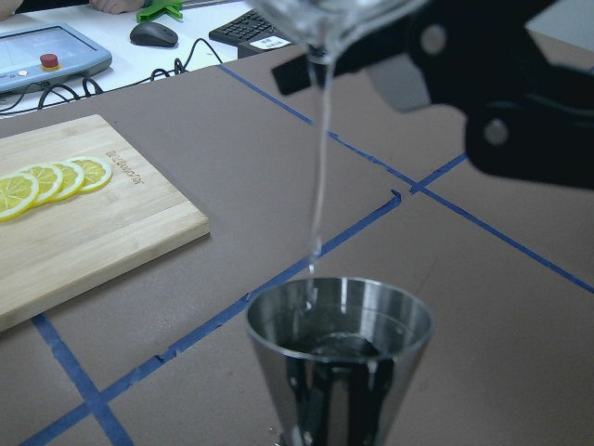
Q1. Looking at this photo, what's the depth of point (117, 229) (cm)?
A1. It's 38.5cm away.

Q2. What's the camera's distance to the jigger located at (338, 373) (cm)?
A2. Somewhere near 9.9cm.

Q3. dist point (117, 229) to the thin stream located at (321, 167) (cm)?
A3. About 24.0cm apart.

